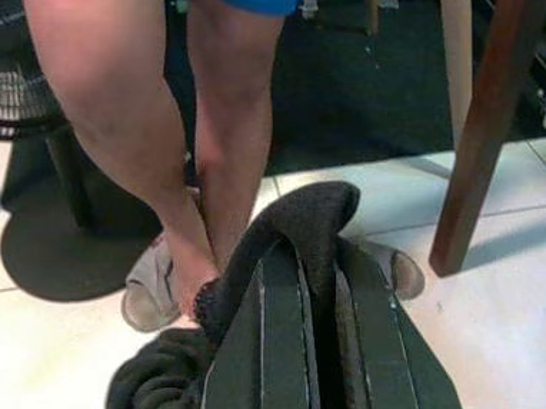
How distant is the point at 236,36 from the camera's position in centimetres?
61.1

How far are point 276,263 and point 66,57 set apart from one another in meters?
0.460

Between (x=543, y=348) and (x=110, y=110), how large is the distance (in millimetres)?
725

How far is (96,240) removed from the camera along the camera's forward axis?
3.299ft

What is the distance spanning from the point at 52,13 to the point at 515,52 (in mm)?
504

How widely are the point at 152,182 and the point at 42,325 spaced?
41.4cm

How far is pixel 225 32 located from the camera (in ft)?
2.005

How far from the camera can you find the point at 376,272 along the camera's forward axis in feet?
0.292

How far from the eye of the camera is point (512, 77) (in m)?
0.696

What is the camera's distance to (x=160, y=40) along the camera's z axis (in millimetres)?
538

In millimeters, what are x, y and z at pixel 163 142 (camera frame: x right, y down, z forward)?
(-115, -65, 603)

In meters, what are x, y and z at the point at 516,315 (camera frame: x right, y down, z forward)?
(0.380, 0.172, 0.927)

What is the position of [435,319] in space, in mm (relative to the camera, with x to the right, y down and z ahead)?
(252, 178, 920)

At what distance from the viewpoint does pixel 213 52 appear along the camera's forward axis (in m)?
0.634

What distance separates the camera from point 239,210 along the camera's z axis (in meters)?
0.792

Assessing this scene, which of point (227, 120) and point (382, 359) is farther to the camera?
point (227, 120)

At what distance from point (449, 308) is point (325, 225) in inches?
35.10

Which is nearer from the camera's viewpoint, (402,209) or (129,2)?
(129,2)

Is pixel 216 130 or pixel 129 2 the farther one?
pixel 216 130

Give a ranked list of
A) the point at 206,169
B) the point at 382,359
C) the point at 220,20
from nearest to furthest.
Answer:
the point at 382,359 < the point at 220,20 < the point at 206,169

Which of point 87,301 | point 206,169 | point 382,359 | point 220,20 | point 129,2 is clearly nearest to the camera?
point 382,359

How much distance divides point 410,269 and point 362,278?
0.900m

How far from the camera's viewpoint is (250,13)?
23.24 inches
